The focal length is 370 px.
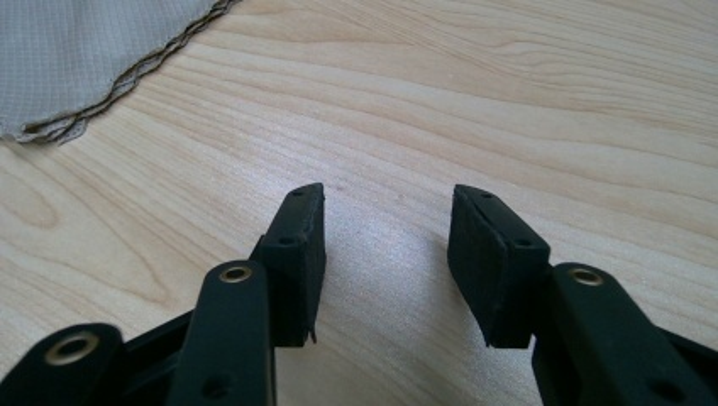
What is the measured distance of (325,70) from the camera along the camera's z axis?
15.1 centimetres

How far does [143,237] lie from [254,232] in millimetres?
35

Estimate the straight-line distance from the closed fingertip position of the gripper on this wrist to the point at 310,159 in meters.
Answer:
0.04

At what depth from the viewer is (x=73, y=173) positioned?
12.5 cm

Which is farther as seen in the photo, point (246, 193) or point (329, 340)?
point (246, 193)

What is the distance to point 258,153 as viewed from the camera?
129 millimetres

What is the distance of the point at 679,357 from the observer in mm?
50

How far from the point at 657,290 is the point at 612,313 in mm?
66

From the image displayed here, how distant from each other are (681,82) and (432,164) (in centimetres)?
11.3

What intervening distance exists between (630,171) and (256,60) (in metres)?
0.15

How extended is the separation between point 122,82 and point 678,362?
0.18 m

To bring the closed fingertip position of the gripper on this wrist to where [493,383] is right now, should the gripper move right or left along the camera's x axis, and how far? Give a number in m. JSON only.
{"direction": "right", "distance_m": 0.025}

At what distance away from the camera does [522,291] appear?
0.07m

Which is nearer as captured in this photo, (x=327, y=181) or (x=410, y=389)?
(x=410, y=389)

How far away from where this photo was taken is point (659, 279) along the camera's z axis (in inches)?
4.17

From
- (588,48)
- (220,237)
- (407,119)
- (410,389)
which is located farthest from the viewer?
(588,48)

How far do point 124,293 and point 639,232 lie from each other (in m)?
0.15

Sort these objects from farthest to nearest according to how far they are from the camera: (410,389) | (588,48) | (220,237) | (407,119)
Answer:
(588,48)
(407,119)
(220,237)
(410,389)

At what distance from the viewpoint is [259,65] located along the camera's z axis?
0.15 meters

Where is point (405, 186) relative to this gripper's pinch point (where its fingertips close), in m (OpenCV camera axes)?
(0.007, -0.012, 0.010)

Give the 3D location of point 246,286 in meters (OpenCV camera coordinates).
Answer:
(-0.019, 0.015, 0.063)

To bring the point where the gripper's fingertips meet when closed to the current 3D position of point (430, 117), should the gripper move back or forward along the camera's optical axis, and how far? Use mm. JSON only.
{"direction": "forward", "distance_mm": 25}

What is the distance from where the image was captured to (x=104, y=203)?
0.392ft

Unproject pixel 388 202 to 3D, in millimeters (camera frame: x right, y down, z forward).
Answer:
(10, 0, 119)

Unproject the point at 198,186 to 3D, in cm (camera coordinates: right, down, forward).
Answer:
(-5.3, -0.5, 12.2)

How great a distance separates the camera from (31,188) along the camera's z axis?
4.82 inches
